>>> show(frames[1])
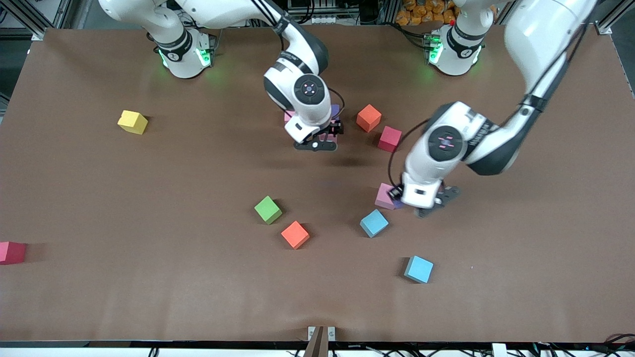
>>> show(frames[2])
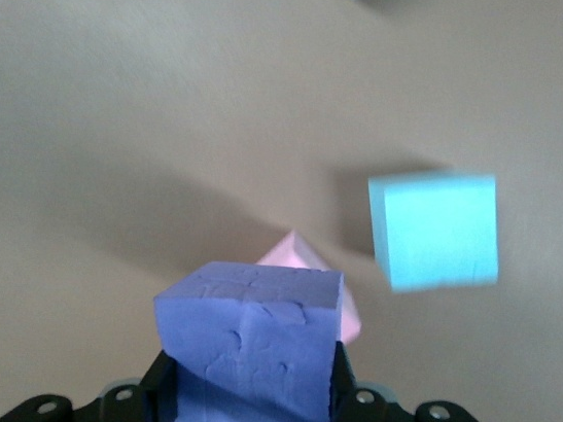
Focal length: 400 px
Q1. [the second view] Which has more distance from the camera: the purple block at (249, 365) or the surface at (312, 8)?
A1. the surface at (312, 8)

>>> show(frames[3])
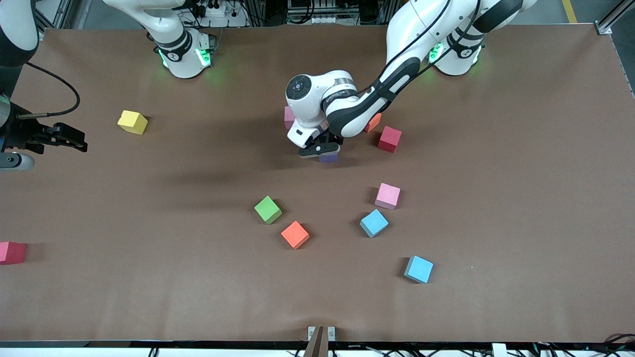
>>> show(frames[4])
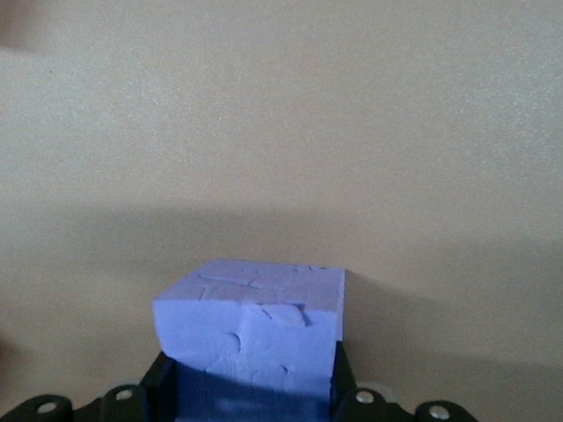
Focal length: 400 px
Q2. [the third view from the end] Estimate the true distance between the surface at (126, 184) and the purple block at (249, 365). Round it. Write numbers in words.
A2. twenty-one centimetres

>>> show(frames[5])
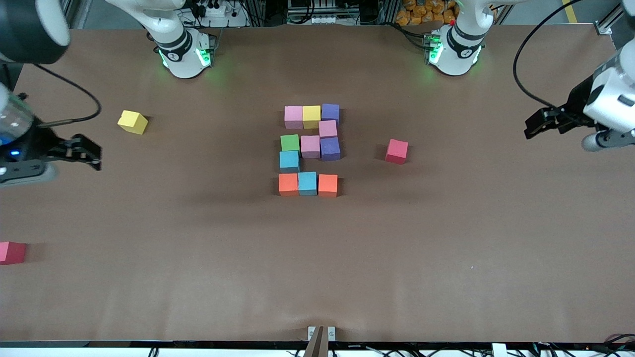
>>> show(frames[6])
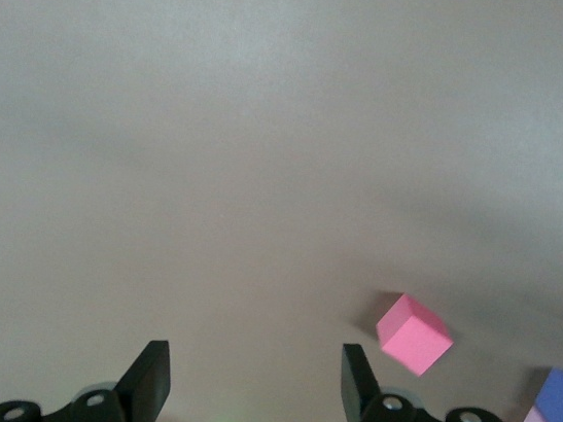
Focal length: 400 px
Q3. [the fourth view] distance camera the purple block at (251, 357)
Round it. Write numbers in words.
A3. thirteen centimetres

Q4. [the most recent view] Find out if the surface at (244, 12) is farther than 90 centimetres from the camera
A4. no

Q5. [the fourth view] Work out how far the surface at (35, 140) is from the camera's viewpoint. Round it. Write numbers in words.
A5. twenty centimetres

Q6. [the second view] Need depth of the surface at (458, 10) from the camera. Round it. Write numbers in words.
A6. twenty-six centimetres

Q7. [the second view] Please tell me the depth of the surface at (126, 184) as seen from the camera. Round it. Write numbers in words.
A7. twenty-nine centimetres

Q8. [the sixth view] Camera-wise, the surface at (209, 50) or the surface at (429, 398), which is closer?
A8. the surface at (209, 50)

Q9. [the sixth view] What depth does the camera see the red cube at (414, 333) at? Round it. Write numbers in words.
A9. forty-seven centimetres

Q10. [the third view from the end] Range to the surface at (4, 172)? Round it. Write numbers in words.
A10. twenty-one centimetres

